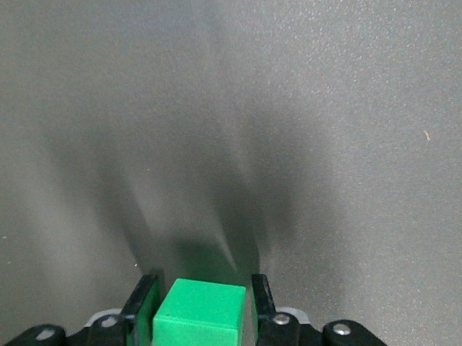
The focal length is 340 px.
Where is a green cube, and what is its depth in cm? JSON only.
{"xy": [199, 318], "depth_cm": 13.0}
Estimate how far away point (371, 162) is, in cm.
14.4
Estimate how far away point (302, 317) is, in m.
0.137
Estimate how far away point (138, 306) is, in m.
0.132
